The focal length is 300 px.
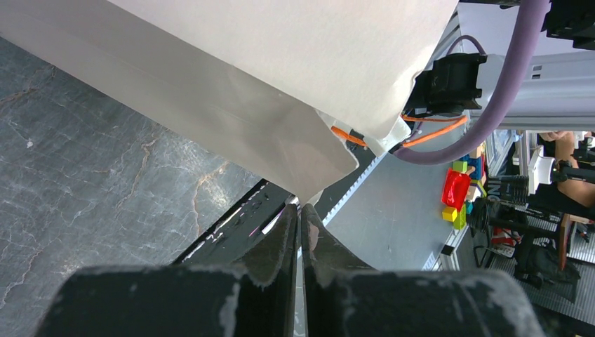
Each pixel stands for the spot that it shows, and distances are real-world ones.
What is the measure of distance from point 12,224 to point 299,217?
241mm

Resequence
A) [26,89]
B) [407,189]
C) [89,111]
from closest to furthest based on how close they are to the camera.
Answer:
1. [26,89]
2. [89,111]
3. [407,189]

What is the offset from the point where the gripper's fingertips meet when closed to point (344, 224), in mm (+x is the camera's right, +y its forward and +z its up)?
(71, 347, -71)

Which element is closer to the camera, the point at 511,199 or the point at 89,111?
the point at 89,111

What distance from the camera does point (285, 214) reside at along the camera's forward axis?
0.404 feet

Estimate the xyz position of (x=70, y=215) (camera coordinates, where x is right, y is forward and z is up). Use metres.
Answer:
(-0.193, 0.250, -0.038)

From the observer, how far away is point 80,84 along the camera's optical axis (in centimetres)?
24.4

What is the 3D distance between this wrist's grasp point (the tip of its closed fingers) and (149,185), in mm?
202

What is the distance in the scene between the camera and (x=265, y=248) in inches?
3.48

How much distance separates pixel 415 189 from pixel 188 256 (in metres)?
0.490

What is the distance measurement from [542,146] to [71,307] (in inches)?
63.64

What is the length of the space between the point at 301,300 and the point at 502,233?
4.055 m

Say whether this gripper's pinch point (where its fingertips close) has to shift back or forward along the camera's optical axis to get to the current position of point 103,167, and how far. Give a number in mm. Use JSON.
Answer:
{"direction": "forward", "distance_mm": 113}

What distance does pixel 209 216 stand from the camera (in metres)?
0.336

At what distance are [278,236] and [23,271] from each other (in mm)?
258

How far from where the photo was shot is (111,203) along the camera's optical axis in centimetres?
26.9

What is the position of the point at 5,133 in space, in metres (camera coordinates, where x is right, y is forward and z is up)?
(-0.216, 0.219, 0.026)

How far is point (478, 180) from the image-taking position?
2.669 feet

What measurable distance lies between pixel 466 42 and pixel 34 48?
0.791m

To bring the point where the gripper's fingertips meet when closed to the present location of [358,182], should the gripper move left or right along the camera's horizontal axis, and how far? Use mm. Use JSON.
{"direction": "right", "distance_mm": 96}

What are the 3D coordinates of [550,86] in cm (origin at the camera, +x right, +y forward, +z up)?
(31.3, 37.9, 10.4)

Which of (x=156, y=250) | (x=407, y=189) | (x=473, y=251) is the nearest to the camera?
(x=156, y=250)

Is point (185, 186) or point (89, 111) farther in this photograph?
point (185, 186)

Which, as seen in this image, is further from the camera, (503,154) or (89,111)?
(503,154)

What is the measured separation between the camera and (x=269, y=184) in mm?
387

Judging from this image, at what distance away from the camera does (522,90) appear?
402 millimetres

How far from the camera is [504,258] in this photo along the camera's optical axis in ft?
11.686
